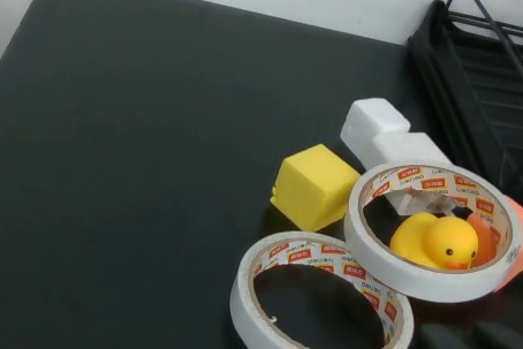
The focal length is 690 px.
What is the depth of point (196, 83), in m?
0.541
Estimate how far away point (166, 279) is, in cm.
37.8
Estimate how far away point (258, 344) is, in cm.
34.5
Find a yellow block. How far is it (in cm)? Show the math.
Pixel: (315, 183)
Edges: (289, 218), (338, 157)
Size in pixels = √((338 − 289)² + (218 − 157)²) = 78 px
Real size ≈ 4.8 cm
Depth = focal length × real size ÷ size in pixels = 690 × 4.8 ÷ 78 = 42.5 cm
